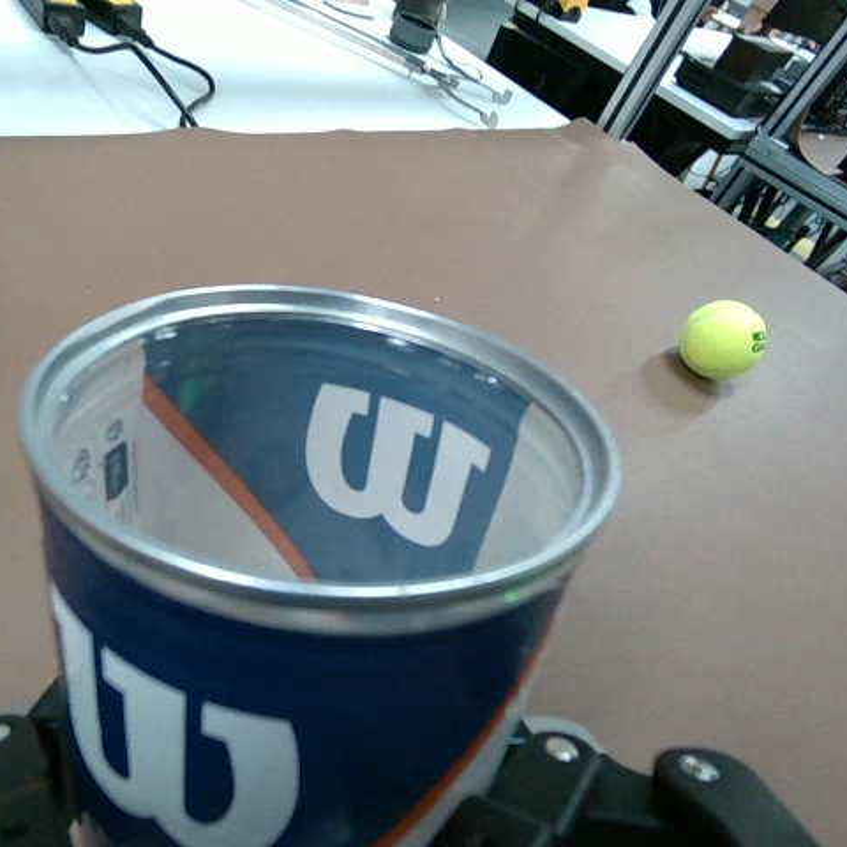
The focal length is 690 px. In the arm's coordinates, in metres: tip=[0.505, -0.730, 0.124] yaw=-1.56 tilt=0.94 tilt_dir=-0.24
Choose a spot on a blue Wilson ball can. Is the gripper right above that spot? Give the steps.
Blue Wilson ball can: pixel (323, 503)
Going straight down, the gripper lands at: (194, 840)
Error right in the image ≈ -0.003 m
Error up in the image ≈ 0.022 m
Image right, in the arm's axes = (cos(yaw), sin(yaw)) = (cos(-1.56), sin(-1.56)) = (0.011, -1.000)
Image up, in the arm's axes = (-sin(yaw), cos(yaw)) = (1.000, 0.011)
Move = error right * image right + error up * image up = -0.003 * (0.011, -1.000) + 0.022 * (1.000, 0.011) = (0.022, 0.003) m
Target = tip + move = (0.505, -0.730) + (0.022, 0.003) = (0.527, -0.727) m
Length of the move = sqrt(0.022^2 + 0.003^2) = 0.022 m
Lined up (within 0.02 m)? 0.022 >= 0.02, so no
